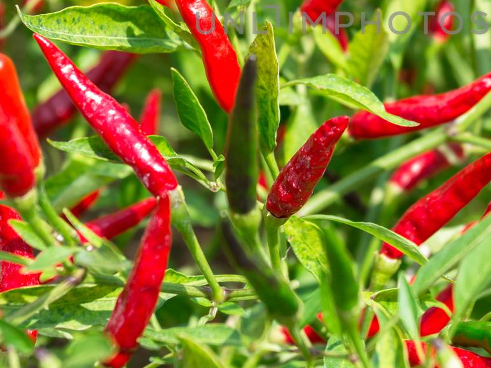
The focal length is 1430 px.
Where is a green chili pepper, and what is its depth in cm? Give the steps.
Position in the image: (244, 153)
Edges: (242, 234), (250, 55)
Apparent size = √((250 - 242)² + (234 - 55)²) = 179 px
True size ≈ 4.5 cm
Distance = focal length · true size / apparent size = 1430 · 4.5 / 179 = 35.9 cm
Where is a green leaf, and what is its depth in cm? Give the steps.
Position in the image: (107, 27)
Edges: (21, 19), (182, 41)
Apparent size = √((182 - 21)² + (41 - 19)²) = 162 px
True size ≈ 4.8 cm
Distance = focal length · true size / apparent size = 1430 · 4.8 / 162 = 42.4 cm
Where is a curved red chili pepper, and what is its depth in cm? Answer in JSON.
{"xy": [142, 285], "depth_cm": 37.1}
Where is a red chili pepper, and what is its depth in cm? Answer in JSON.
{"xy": [205, 29], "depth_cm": 40.4}
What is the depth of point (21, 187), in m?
0.379
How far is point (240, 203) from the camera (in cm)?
36.7
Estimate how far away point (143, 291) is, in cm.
37.2
